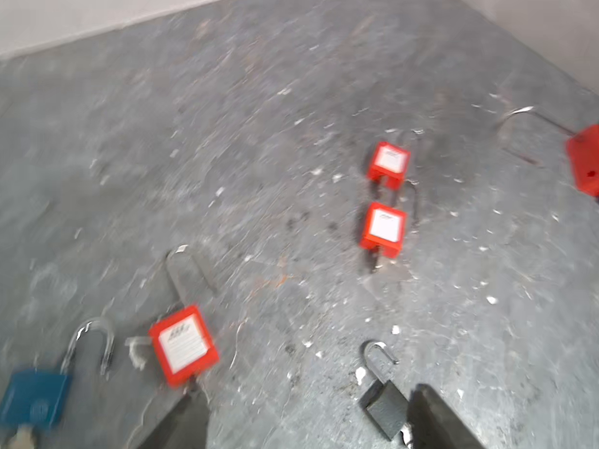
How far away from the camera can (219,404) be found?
0.844 feet

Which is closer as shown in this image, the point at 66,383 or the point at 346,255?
the point at 66,383

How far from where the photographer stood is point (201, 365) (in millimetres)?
250

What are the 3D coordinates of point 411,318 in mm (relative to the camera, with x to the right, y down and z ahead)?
(108, 84, 310)

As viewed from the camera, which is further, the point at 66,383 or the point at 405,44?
the point at 405,44

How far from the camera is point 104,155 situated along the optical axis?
35.2cm

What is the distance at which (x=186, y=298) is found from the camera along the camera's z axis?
29.2 centimetres

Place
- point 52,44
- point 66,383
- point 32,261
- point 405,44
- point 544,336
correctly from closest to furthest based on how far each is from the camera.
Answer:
point 66,383 < point 32,261 < point 544,336 < point 52,44 < point 405,44

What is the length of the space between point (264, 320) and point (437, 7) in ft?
2.078

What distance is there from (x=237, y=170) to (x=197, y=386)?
20.5cm

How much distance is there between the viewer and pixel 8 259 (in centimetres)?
28.9

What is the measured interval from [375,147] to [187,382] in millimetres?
315

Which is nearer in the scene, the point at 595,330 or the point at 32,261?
the point at 32,261

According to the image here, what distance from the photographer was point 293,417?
0.849ft

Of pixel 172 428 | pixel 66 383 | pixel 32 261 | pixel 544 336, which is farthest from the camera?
pixel 544 336

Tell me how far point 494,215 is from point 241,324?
0.314 meters

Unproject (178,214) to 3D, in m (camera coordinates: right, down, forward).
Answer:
(-0.121, -0.010, 0.331)

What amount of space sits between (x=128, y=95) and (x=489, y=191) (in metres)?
0.455

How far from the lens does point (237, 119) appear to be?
0.402 meters

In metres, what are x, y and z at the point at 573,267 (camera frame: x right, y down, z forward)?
(0.312, 0.045, 0.363)

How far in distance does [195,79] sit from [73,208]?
209 millimetres

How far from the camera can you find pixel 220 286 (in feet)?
0.989

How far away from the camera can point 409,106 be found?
0.459 meters
